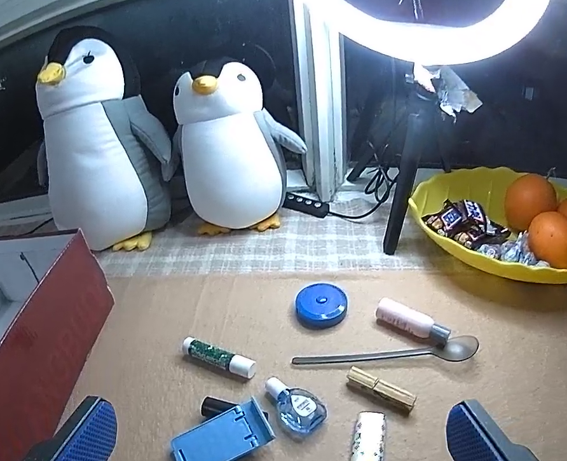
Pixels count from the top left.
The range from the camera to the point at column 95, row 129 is 41.6cm.
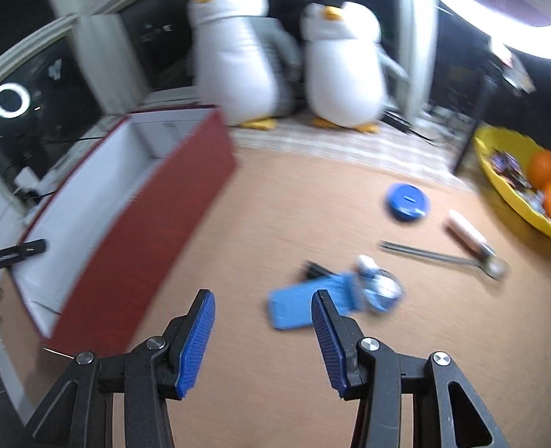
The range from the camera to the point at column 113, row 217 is 32.6cm.
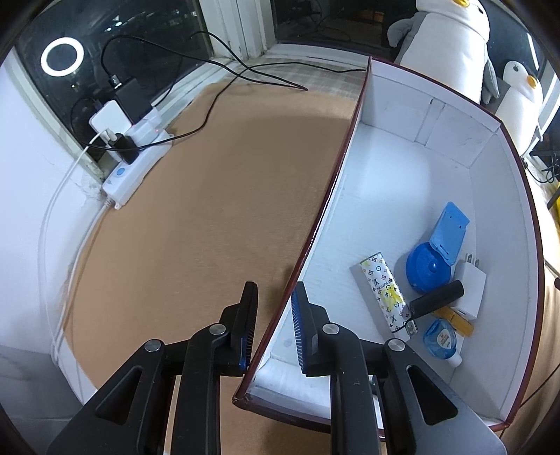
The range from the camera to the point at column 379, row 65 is 16.6cm.
